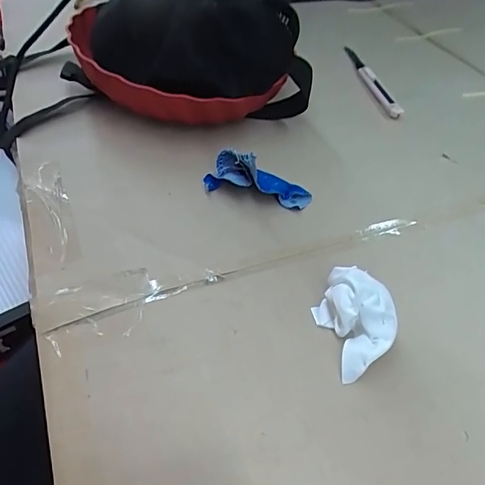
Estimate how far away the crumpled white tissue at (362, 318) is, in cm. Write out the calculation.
Edges: (334, 267), (375, 360)
True size parallel to the image plane ≈ 6.6 cm
Size in the image = √((375 − 334)² + (360 − 267)²) = 102 px
Focal length ≈ 450 px
Distance from the camera = focal length × true size ÷ size in the image = 450 × 6.6 ÷ 102 = 29.1 cm
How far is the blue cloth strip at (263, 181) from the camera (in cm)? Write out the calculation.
Edges: (204, 176), (311, 199)
True size parallel to the image plane ≈ 9.5 cm
Size in the image = √((311 − 204)² + (199 − 176)²) = 109 px
Distance from the camera = focal length × true size ÷ size in the image = 450 × 9.5 ÷ 109 = 39.2 cm
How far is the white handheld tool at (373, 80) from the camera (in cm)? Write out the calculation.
Edges: (344, 46), (399, 117)
True size parallel to the image plane ≈ 11.0 cm
Size in the image = √((399 − 344)² + (117 − 46)²) = 90 px
Distance from the camera = focal length × true size ÷ size in the image = 450 × 11.0 ÷ 90 = 55.0 cm
